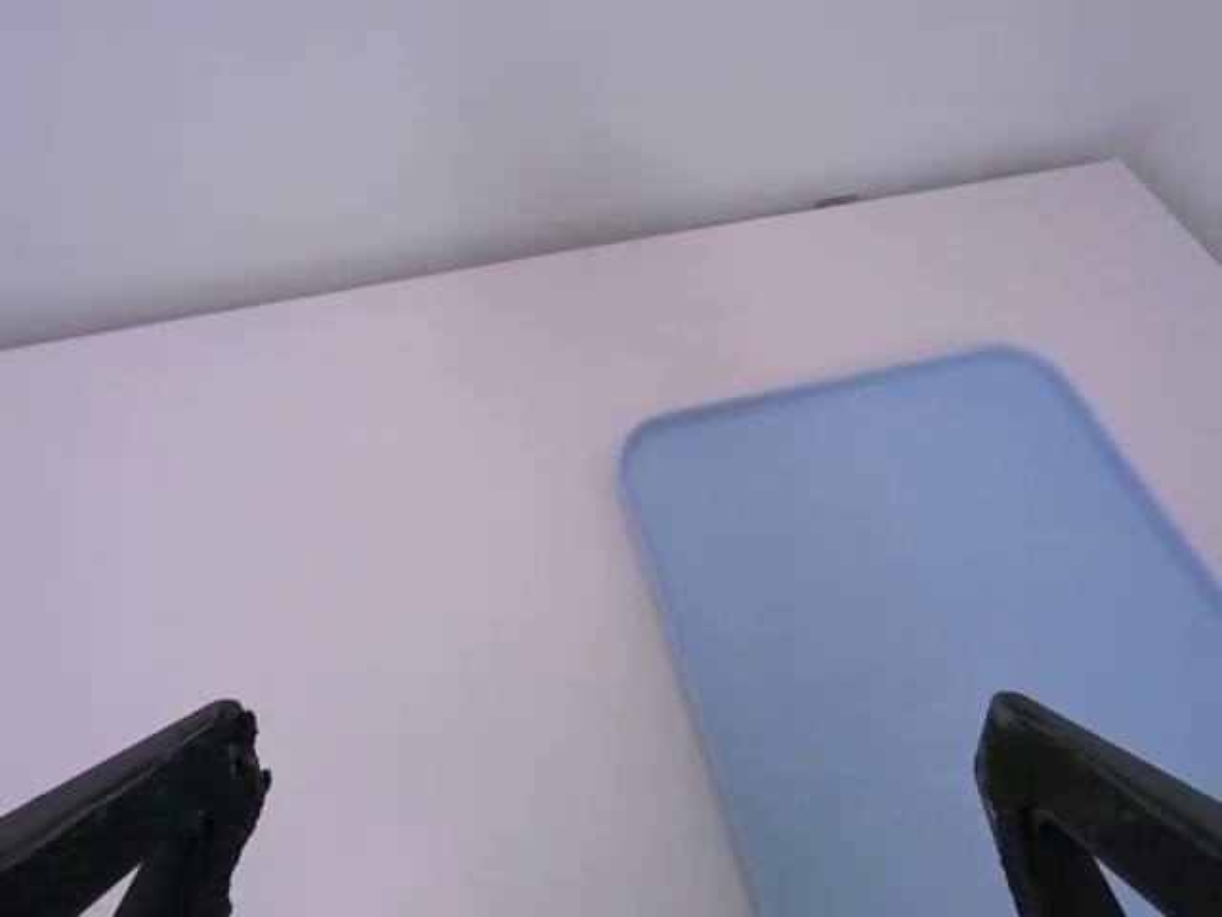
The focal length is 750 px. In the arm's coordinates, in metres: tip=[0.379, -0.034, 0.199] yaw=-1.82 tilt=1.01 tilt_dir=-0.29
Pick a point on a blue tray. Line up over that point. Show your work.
Blue tray: pixel (881, 549)
Spot straight below the gripper: (586, 869)
Gap right in the image ≈ 0.148 m
Gap up in the image ≈ 0.142 m
Image right, in the arm's axes = (cos(yaw), sin(yaw)) = (cos(-1.82), sin(-1.82)) = (-0.247, -0.969)
Image up, in the arm's axes = (-sin(yaw), cos(yaw)) = (0.969, -0.247)
Move = gap right × image right + gap up × image up = 0.148 × (-0.247, -0.969) + 0.142 × (0.969, -0.247) = (0.101, -0.178) m
New position = tip + move = (0.379, -0.034) + (0.101, -0.178) = (0.480, -0.212) m
Length of the move = √(0.101² + (-0.178)²) = 0.205 m
Lined up before moving (within 0.02 m)? 0.205 ≥ 0.02, so no
